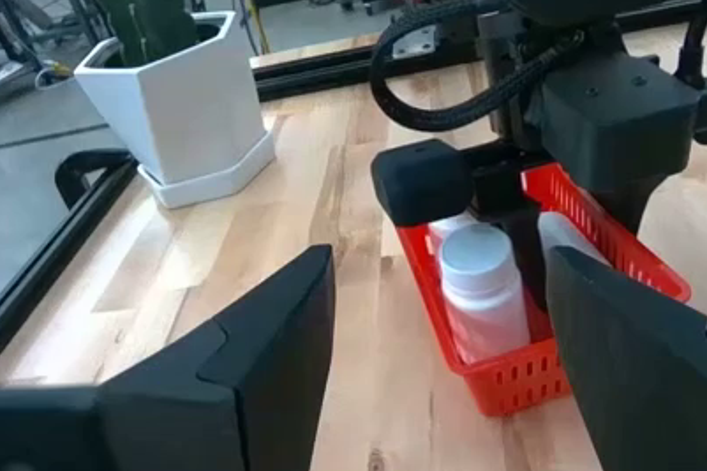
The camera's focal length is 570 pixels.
Operator: Determine whether the gripper fingers lie to the left or right of the bottle @ x=482, y=283 in image coordinates.
Robot: Left.
Operator: Seen in this image, does the red basket @ x=513, y=380 lie left or right of the gripper?
Robot: Right.
Operator: Which way does the red basket @ x=513, y=380 have to go in the picture to reach the bottle @ x=482, y=283? Up or down?
Robot: Up.
Operator: Would the fingertips undershoot the bottle @ x=482, y=283 if the gripper advanced 0.2 m?
Robot: No.
